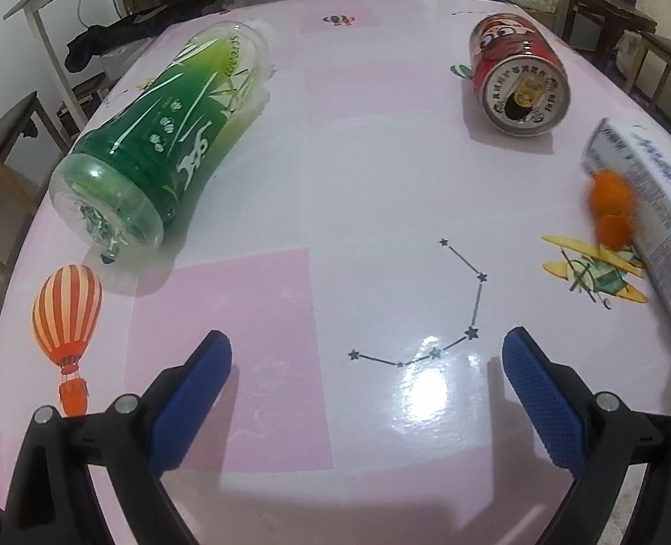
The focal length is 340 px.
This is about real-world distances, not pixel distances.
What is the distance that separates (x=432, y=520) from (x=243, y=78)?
0.837 feet

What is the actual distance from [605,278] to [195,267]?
20.7 centimetres

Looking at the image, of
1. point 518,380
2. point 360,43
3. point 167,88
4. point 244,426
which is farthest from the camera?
point 360,43

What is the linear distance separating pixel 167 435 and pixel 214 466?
54mm

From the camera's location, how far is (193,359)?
0.319 feet

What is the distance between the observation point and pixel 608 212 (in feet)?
0.44

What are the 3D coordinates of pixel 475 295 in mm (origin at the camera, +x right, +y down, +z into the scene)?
(60, 11, 138)

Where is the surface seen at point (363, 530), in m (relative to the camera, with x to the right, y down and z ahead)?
(0.007, 0.093, 0.095)

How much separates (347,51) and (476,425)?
32.2cm

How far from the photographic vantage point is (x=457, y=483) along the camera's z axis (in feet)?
0.33

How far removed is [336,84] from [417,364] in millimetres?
220

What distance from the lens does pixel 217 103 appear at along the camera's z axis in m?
0.18

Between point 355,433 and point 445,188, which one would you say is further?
point 445,188

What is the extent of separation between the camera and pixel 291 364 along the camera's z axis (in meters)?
0.13

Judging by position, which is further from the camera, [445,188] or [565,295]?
[445,188]

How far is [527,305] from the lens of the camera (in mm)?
132

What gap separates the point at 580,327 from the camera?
4.79 inches

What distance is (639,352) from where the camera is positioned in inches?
4.26

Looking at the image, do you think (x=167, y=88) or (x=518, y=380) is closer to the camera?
(x=518, y=380)

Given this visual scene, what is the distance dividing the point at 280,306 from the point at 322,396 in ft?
0.14

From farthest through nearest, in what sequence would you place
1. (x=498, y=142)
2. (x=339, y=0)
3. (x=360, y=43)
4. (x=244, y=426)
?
(x=339, y=0)
(x=360, y=43)
(x=498, y=142)
(x=244, y=426)

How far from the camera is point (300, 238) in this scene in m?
0.17

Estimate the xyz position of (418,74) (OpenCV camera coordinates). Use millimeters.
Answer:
(66, -162, 240)
